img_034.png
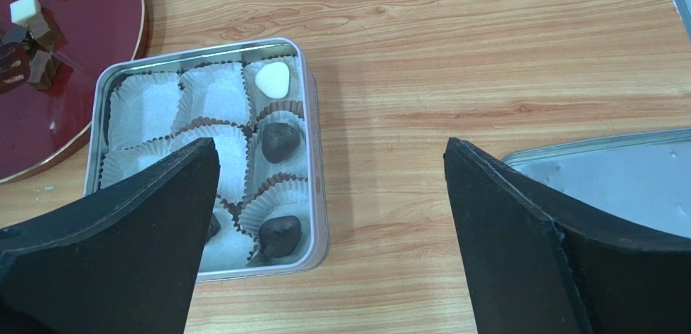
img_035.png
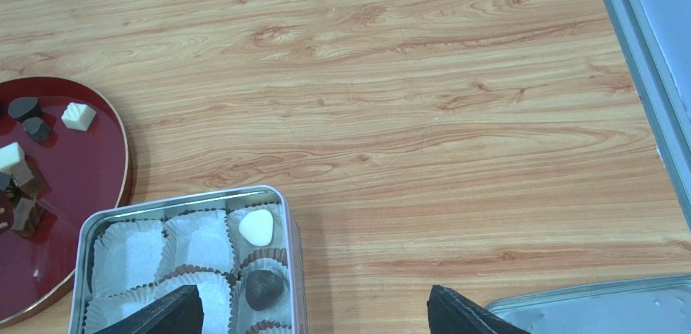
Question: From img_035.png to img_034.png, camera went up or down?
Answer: down

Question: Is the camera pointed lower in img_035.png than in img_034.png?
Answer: no

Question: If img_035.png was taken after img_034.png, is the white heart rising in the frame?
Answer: no

